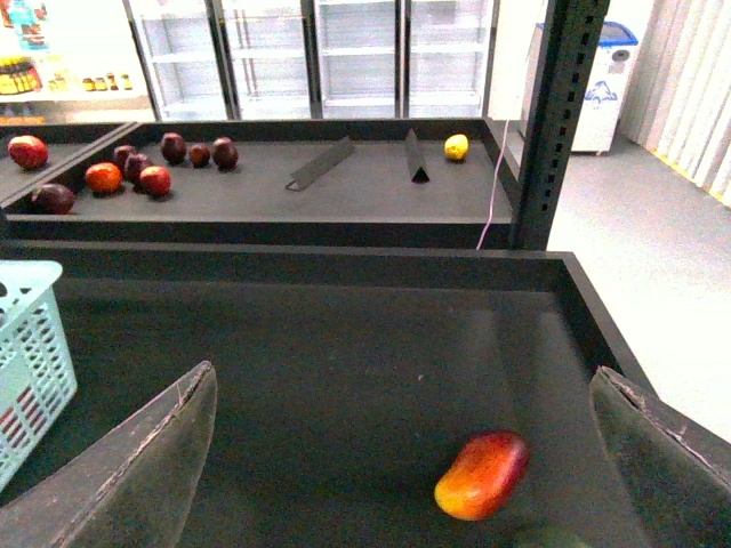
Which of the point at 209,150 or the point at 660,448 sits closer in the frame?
the point at 660,448

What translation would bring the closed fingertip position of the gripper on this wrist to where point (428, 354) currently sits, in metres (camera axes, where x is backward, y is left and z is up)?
(-0.582, -0.086, -0.090)

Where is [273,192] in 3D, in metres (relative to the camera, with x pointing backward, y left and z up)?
(-1.188, 0.241, 0.228)

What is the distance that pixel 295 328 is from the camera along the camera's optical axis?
2.413 ft

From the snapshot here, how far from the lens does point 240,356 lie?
0.682 metres

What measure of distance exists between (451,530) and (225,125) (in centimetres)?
142.1

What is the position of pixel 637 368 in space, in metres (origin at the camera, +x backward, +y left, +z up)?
(-0.573, -0.345, -0.113)

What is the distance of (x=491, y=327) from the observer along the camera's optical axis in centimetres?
73.0

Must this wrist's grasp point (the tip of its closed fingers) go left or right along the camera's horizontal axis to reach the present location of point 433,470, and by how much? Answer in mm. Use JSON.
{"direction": "right", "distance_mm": 69}

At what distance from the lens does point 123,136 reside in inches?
55.69

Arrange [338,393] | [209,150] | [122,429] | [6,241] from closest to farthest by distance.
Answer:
[122,429]
[338,393]
[6,241]
[209,150]

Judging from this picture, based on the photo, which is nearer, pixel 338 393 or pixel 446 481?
pixel 446 481

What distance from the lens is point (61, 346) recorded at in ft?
1.881

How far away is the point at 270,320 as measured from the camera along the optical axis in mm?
753

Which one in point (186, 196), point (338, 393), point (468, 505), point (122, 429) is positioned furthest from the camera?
point (186, 196)

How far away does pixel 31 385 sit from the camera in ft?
1.715

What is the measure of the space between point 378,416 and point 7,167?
4.787 feet

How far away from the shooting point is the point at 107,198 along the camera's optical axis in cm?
117.1

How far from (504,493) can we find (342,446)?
7.58 inches

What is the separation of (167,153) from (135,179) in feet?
0.607

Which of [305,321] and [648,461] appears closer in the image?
[648,461]

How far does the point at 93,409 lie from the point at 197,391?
0.619 meters

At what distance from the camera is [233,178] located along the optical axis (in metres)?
1.267

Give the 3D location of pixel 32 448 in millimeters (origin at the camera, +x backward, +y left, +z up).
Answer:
(-533, 395, -200)

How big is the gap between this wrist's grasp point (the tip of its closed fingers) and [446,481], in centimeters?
42.1

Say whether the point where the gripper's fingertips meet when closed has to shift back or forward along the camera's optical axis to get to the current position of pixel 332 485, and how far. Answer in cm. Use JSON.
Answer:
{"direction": "forward", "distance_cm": 40.5}

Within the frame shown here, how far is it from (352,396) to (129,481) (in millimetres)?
562
